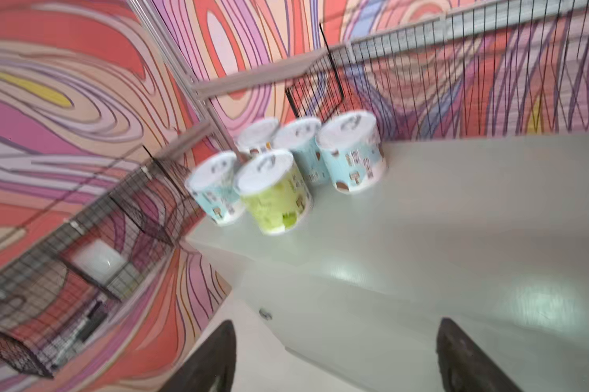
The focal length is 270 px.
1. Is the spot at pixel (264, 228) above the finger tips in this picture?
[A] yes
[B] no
[A]
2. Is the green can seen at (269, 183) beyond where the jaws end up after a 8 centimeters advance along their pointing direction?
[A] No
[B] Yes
[B]
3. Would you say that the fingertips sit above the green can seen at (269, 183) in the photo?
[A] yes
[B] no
[B]
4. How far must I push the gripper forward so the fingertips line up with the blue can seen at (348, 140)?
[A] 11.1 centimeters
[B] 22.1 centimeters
[B]
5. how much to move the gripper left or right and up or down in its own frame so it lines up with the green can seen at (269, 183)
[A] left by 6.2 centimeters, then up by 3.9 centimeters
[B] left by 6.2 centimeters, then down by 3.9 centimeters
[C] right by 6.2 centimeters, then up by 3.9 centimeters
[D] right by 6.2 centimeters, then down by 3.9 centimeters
[B]
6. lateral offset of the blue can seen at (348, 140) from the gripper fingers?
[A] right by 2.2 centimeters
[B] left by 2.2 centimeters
[A]
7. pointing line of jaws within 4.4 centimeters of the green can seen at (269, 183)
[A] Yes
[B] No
[B]
